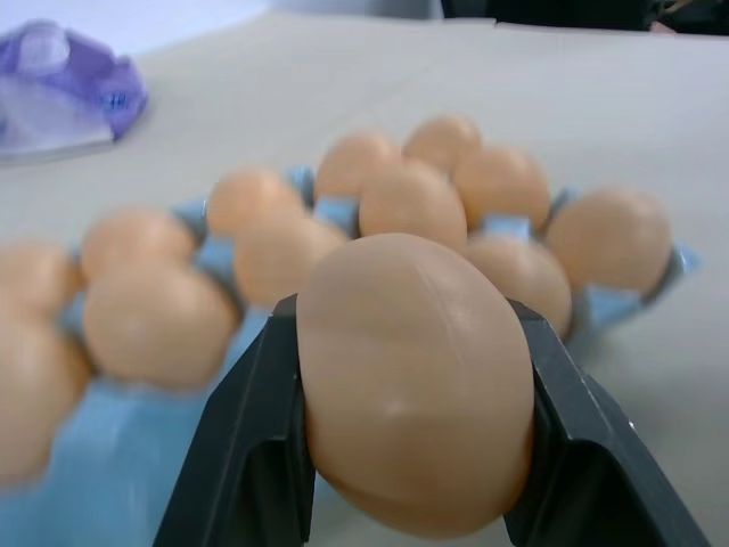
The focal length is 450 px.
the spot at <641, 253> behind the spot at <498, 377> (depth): 8 centimetres
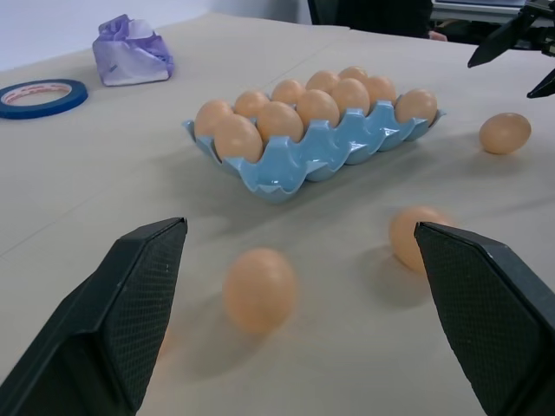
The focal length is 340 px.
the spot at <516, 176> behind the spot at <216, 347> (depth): 13 centimetres
